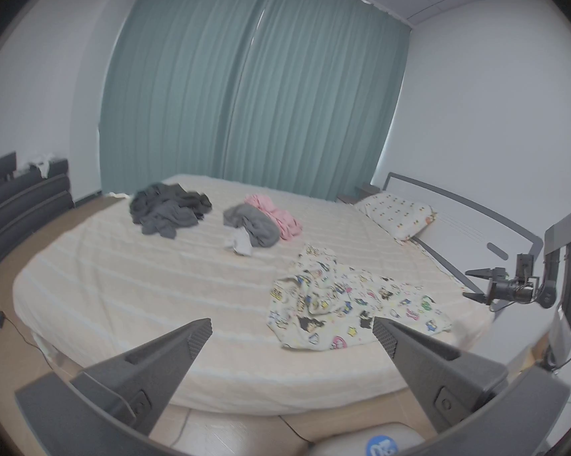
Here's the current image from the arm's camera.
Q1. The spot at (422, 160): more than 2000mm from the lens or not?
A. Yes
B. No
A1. B.

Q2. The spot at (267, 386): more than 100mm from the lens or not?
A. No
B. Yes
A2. B.

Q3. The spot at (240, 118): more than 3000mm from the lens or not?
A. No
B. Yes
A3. A.

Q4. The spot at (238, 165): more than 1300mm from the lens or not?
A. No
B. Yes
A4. B.

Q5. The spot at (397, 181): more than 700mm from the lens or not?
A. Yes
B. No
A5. A.

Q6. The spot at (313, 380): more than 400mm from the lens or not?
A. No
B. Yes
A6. A.

